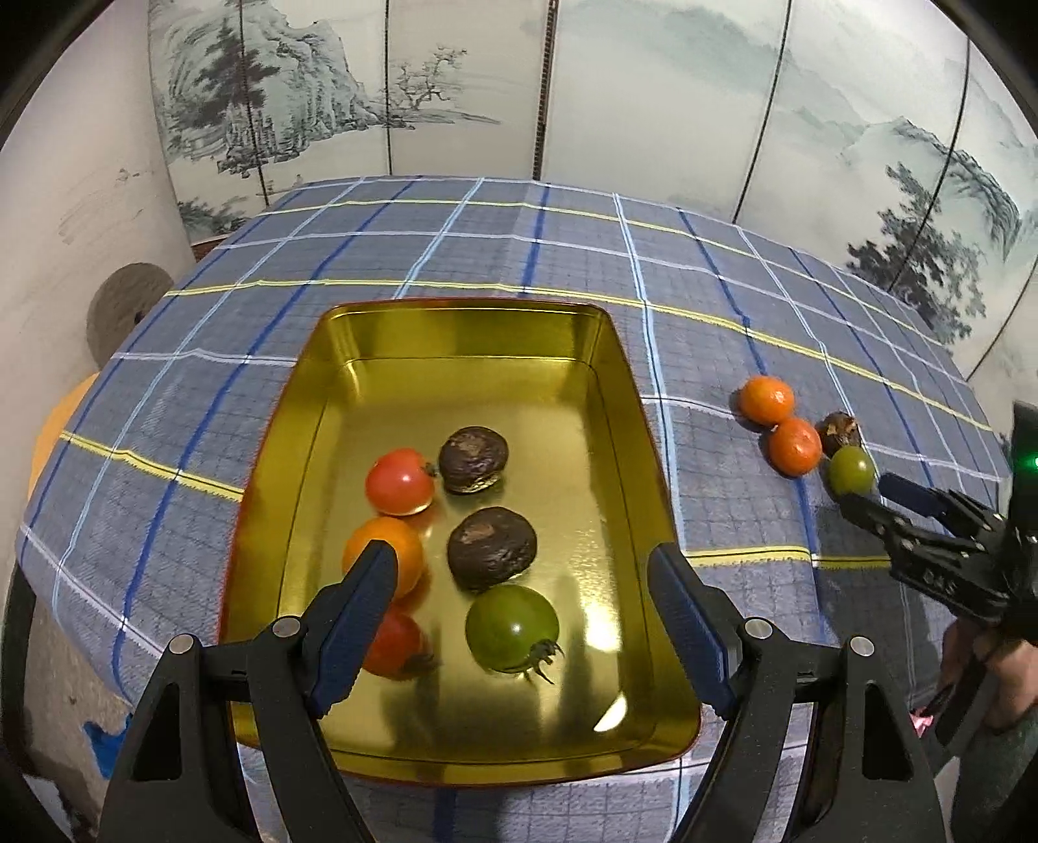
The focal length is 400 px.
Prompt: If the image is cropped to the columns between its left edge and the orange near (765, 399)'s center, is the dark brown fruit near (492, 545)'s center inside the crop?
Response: yes

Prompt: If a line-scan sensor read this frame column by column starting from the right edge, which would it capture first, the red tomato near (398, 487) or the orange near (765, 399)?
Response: the orange

